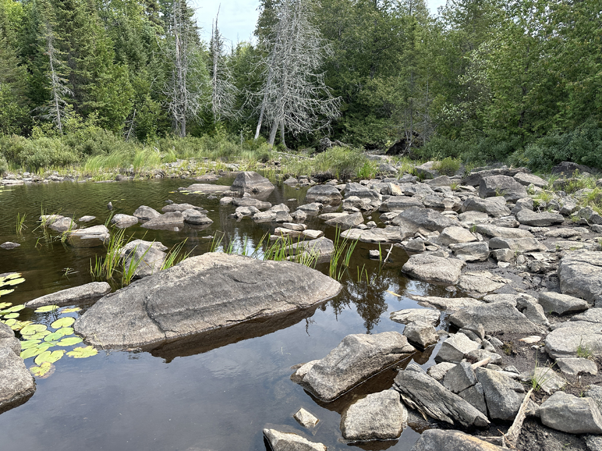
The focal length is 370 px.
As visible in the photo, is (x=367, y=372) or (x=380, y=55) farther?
(x=380, y=55)

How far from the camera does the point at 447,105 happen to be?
20938 millimetres

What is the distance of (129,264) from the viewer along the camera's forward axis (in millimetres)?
5227

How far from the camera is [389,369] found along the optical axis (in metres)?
3.22

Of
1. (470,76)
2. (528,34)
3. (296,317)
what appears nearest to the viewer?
(296,317)

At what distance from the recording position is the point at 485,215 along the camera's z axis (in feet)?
28.0

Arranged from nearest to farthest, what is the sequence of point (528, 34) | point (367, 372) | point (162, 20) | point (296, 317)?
1. point (367, 372)
2. point (296, 317)
3. point (528, 34)
4. point (162, 20)

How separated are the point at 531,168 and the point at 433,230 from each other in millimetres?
8966

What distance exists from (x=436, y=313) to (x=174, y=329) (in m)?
2.78

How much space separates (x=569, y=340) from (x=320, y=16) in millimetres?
31602

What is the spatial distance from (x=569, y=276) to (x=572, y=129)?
40.5 feet

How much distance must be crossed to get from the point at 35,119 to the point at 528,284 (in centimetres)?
2755

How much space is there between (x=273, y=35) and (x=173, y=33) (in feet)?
24.0

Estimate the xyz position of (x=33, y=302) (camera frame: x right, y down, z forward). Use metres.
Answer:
(-3.03, 0.87, 4.18)

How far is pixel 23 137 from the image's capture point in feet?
57.3

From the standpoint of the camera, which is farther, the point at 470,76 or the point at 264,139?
the point at 264,139

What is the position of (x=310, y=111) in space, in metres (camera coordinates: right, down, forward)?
(0.71, -8.99, 29.17)

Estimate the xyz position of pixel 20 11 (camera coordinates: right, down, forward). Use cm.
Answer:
(-2198, -1682, 2891)

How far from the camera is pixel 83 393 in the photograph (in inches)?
113

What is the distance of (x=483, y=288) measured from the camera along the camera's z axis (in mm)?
4848

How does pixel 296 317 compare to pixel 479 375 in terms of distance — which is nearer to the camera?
pixel 479 375

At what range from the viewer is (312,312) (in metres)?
4.38

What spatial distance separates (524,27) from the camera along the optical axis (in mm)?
16438
